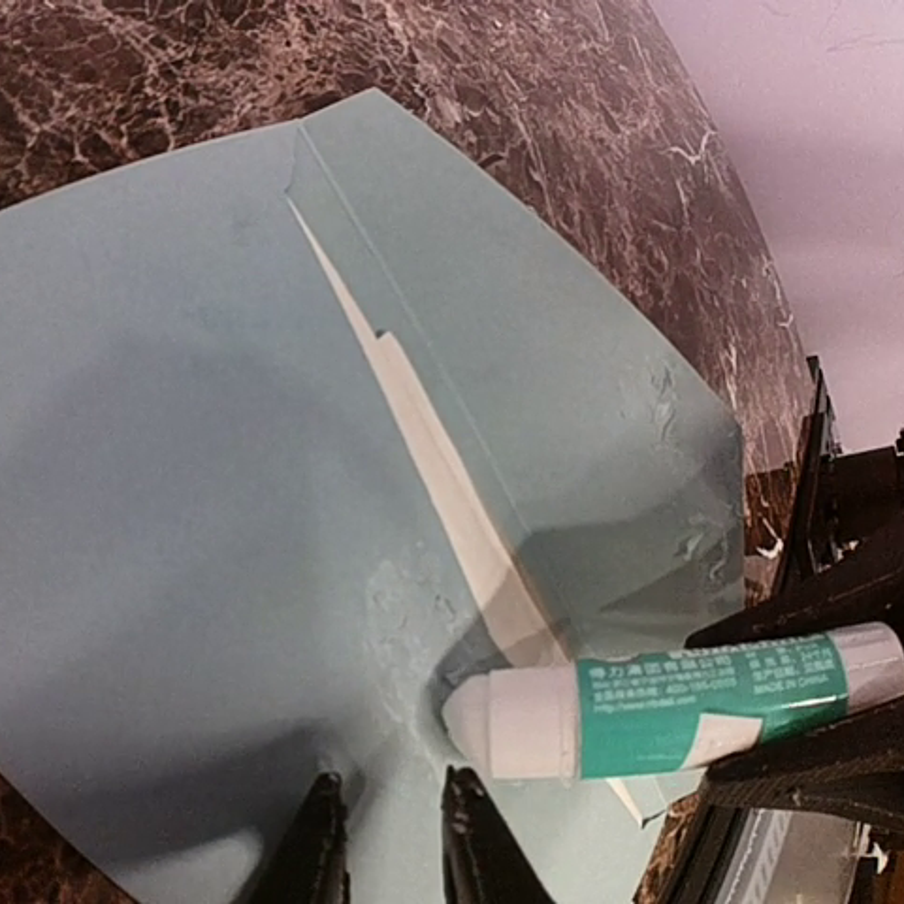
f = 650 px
Measured horizontally, which is nearer the left border of the photo: the white-and-green glue stick seen at (654, 714) or the small white cap seen at (513, 716)?
[A] the small white cap
[B] the white-and-green glue stick
A
Nudging the white-and-green glue stick seen at (654, 714) so it sits nearer the image's vertical centre line means moving it which way, right or left?
[A] right
[B] left
B
